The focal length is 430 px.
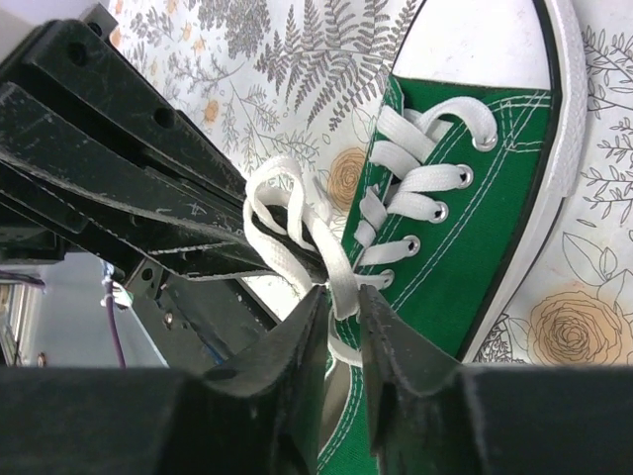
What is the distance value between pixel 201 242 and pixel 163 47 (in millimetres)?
340

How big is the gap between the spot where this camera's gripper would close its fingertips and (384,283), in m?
0.037

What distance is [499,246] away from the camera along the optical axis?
0.170 m

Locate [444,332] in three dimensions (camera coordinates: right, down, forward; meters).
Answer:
(0.057, 0.042, 0.186)

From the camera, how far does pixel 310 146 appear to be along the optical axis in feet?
0.949

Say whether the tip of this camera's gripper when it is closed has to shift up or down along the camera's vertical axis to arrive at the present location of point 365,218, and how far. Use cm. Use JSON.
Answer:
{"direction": "up", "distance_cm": 2.8}

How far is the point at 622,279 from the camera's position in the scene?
6.37 inches

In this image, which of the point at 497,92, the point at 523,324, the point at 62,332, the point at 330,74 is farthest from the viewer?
the point at 62,332

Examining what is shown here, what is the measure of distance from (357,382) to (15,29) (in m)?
0.183

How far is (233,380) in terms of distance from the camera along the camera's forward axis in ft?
0.234

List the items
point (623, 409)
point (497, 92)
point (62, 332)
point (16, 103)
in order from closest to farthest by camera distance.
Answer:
point (623, 409) < point (16, 103) < point (497, 92) < point (62, 332)

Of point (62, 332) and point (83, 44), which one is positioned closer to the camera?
point (83, 44)

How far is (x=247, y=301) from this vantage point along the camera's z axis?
0.336 m

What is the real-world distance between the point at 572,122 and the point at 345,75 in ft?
0.482

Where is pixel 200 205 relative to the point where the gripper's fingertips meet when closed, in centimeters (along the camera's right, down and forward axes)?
(-5.1, -3.2, 0.9)

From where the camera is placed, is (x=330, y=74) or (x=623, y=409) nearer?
(x=623, y=409)

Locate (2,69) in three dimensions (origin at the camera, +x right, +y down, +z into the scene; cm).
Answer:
(-9.9, -5.3, 14.2)

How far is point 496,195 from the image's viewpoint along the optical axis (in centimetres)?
16.6

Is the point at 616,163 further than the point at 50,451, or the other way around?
the point at 616,163

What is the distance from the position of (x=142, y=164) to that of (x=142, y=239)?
1.57 inches

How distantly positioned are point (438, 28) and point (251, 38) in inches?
7.91

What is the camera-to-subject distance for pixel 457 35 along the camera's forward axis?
16.8cm

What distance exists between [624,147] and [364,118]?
138 millimetres

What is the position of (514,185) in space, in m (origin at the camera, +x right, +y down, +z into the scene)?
(0.078, -0.020, 0.163)

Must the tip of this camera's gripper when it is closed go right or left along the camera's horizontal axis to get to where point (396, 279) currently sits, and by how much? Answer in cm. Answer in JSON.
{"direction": "right", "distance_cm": 2.5}

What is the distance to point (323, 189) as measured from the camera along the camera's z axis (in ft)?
0.914

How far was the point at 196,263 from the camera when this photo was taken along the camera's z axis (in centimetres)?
19.9
